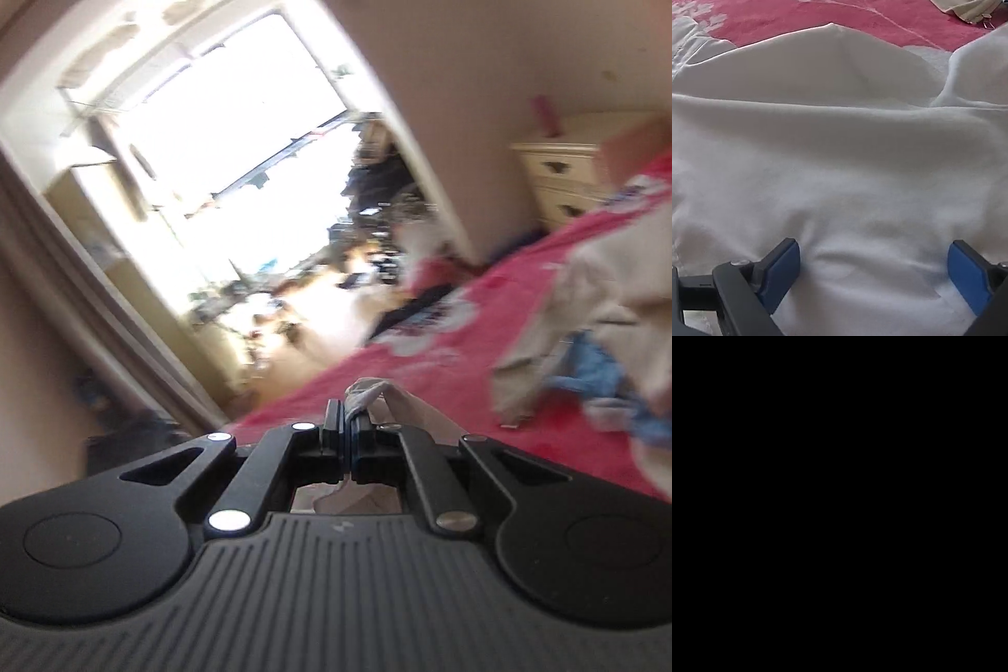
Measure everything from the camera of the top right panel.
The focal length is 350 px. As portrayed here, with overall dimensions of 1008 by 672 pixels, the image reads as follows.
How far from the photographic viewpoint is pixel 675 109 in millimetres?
228

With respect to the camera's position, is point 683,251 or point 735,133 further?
point 735,133

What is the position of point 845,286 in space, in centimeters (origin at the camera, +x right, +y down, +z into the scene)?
(0.2, 5.0, 14.4)

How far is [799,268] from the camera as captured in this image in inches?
5.61

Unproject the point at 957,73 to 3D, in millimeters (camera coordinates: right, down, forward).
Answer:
(77, -63, 219)

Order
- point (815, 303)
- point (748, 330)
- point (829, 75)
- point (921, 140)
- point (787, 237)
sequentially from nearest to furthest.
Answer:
1. point (748, 330)
2. point (815, 303)
3. point (787, 237)
4. point (921, 140)
5. point (829, 75)

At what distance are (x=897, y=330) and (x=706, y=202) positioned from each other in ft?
0.372

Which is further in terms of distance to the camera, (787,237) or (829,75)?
(829,75)

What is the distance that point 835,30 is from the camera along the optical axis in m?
0.240

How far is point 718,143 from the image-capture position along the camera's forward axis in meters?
0.206

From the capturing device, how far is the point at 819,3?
395mm

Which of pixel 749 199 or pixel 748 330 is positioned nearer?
pixel 748 330

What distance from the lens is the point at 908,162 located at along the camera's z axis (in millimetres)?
186

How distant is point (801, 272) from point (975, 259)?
7.5 cm

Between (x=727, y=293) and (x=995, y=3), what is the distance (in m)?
0.480

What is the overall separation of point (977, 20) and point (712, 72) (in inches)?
12.90

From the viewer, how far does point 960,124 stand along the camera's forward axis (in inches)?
7.45

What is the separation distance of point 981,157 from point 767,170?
11.6 cm

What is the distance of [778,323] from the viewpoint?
0.133m

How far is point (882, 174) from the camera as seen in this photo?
0.185m

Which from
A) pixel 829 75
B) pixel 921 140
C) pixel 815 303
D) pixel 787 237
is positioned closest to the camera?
pixel 815 303

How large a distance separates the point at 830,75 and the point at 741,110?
0.209 feet

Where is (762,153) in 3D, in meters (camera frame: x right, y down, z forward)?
(-0.045, -0.008, 0.200)
